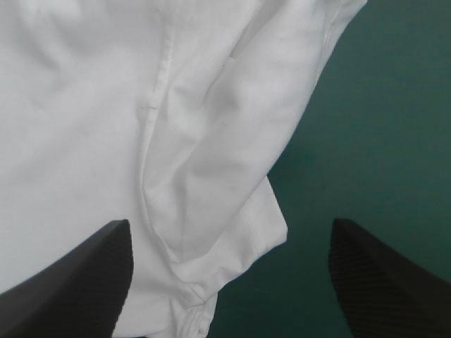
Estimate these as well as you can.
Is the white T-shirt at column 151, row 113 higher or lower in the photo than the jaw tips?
higher
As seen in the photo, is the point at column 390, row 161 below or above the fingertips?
above
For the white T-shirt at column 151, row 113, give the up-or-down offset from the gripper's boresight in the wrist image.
up 2.1 cm
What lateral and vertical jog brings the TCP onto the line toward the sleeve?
right 1.5 cm, then up 3.1 cm
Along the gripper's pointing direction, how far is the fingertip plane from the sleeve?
8.3 cm
